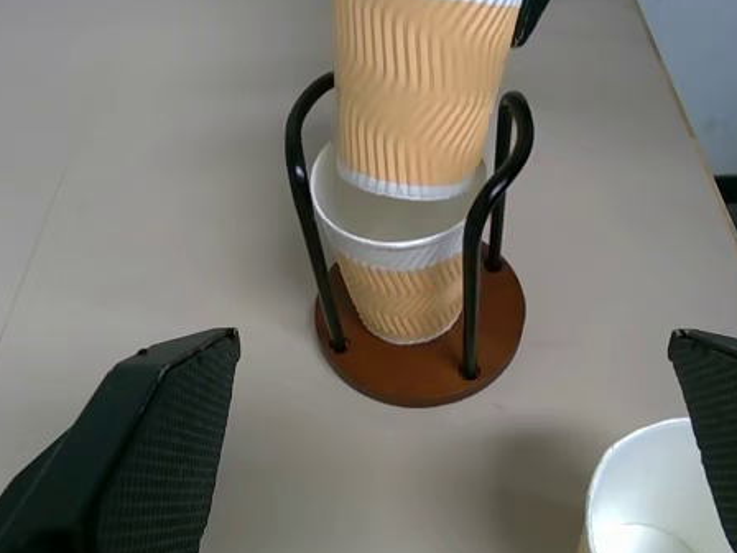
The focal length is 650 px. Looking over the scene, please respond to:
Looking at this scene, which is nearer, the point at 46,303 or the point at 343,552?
the point at 343,552

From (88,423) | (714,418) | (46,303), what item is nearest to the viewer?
(88,423)

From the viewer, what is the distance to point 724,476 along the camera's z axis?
0.285 ft

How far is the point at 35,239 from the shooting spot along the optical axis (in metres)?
0.398

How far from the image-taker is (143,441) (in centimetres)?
6.9

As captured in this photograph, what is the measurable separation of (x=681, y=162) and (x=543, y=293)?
0.445 feet

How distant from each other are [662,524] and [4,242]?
0.389m

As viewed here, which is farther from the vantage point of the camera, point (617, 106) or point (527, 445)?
point (617, 106)

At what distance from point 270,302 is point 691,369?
27.4 centimetres

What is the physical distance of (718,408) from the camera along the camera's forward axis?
0.290 ft

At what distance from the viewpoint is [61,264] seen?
384mm

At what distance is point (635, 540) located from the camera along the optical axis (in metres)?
0.261

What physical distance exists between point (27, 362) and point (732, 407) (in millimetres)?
348

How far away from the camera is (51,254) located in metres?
0.389

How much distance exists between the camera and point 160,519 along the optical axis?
0.237ft

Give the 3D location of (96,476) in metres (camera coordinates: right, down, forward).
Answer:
(-0.026, 0.019, 0.062)

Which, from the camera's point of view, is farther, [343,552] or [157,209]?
[157,209]

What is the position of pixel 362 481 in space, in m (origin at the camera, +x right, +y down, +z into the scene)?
(-0.003, 0.093, 0.292)

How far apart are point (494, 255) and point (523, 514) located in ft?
0.412

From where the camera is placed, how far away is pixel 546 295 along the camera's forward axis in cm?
34.3

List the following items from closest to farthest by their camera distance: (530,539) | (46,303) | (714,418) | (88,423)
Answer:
(88,423)
(714,418)
(530,539)
(46,303)

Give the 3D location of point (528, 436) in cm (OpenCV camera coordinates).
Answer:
(7.4, 7.4, 29.7)

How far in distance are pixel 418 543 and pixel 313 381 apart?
0.094 meters
